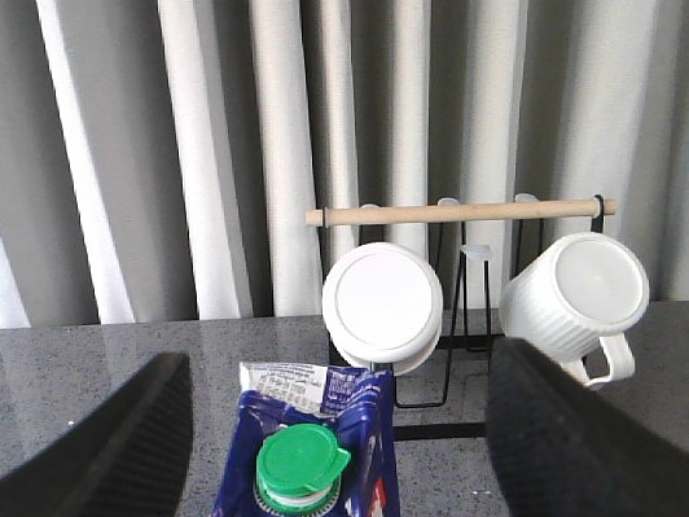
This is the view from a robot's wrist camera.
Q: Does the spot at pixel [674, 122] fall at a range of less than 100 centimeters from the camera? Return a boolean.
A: true
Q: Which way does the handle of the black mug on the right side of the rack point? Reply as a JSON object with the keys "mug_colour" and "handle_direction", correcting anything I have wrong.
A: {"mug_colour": "white, not black", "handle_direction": "down"}
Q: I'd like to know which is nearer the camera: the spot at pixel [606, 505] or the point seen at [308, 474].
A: the spot at pixel [606, 505]
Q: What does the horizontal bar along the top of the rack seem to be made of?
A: It seems to be made of wood.
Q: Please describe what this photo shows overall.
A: Two white mugs hang on a black rack with a light-coloured bar, standing on a speckled grey surface in front of pale curtains. A dark blue package with a green cap stands in front of the rack. Blurry dark shapes, probably the gripper's fingers, show at the lower left and right.
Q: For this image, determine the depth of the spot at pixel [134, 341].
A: 66.9 centimeters
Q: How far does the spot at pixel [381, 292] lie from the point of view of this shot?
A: 44.7 centimeters
